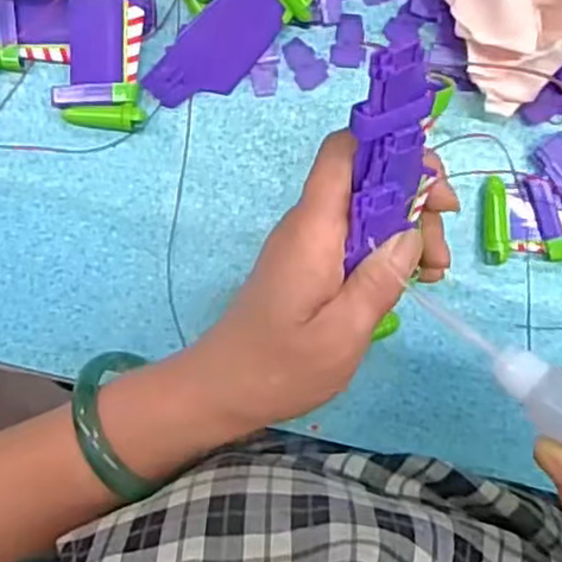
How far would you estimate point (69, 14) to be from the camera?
1.224ft

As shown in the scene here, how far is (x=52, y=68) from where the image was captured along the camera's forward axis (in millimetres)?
390

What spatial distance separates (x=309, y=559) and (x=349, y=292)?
97mm

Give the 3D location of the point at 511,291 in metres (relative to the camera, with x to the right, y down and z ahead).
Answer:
(0.118, 0.005, 0.398)

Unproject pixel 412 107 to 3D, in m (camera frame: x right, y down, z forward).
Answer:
(0.046, -0.062, 0.270)

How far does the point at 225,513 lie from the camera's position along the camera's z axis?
0.956 ft

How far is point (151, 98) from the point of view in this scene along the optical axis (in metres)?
0.388

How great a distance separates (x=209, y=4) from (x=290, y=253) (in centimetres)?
15.8

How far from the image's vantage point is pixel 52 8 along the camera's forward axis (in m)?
0.378

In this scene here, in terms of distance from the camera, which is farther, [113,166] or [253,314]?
[113,166]

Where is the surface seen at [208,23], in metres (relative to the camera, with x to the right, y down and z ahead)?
(-0.037, -0.130, 0.375)

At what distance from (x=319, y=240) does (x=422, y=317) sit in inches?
5.28

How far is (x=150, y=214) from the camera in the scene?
0.396 m

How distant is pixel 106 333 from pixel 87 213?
6.5 centimetres

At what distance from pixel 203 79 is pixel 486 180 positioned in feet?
0.504

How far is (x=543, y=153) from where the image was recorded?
0.385 metres

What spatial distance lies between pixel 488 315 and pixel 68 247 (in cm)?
22.4

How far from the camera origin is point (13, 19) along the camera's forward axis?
0.377 m

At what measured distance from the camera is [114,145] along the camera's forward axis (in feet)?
1.288
